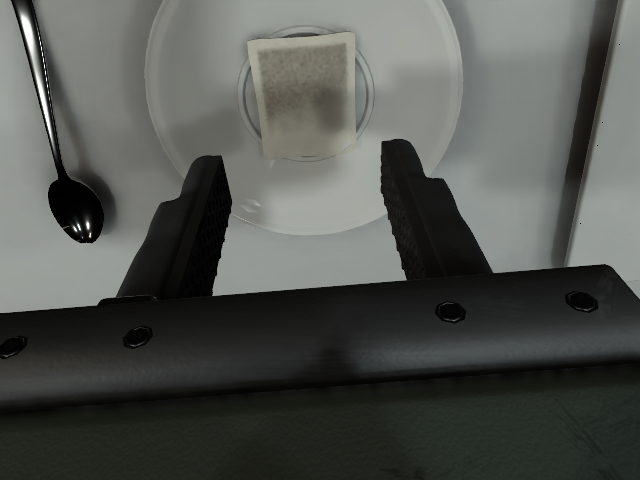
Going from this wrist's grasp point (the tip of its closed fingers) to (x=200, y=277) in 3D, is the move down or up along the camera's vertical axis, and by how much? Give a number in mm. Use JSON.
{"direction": "down", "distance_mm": 34}

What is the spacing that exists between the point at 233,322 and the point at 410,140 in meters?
0.182

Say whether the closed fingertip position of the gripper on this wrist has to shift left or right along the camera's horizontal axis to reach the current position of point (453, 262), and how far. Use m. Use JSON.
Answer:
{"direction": "right", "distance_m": 0.035}

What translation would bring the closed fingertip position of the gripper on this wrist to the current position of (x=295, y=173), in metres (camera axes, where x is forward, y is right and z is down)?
(0.087, -0.008, -0.012)

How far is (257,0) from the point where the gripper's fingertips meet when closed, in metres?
0.088

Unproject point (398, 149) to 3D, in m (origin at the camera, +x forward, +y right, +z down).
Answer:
(0.147, 0.026, -0.030)

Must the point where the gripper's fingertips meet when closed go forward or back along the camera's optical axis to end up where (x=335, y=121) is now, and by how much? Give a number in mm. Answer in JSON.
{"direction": "forward", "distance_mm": 68}

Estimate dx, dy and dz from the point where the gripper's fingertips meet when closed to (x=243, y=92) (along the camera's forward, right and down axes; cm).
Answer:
(6.1, -3.2, -4.9)

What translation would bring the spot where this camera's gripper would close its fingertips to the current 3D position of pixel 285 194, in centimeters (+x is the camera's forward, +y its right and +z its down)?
(9.0, -1.4, -0.1)

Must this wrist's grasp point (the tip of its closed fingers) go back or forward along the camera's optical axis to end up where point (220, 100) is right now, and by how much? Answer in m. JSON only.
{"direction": "forward", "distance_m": 0.061}

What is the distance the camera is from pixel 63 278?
0.300 m

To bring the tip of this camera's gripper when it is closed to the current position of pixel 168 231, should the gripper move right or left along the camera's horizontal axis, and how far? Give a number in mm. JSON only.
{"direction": "left", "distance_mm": 34}

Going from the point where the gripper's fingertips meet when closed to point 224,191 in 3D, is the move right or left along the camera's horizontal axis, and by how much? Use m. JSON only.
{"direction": "left", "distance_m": 0.027}

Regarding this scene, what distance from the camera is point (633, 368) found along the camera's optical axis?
6.1 centimetres

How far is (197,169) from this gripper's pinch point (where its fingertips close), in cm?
3.7

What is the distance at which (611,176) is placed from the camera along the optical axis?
245 mm

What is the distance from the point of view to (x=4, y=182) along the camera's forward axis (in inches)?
10.09

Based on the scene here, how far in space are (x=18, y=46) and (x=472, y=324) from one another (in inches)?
9.60

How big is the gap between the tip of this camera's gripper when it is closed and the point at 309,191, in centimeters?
9.0

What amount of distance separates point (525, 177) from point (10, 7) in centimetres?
27.6
